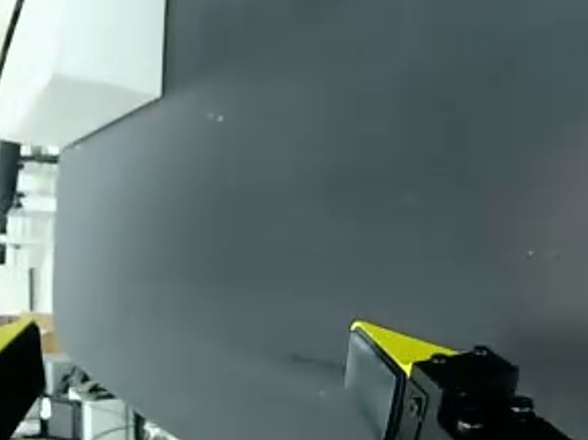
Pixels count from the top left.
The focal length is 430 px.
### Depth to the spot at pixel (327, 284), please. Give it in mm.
Around 317mm.

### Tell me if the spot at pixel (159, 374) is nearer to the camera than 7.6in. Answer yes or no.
no

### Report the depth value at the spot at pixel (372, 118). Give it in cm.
Maybe 29.6cm.

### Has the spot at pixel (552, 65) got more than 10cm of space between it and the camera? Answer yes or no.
yes

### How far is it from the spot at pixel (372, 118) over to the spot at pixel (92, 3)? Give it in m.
They're about 0.354m apart.

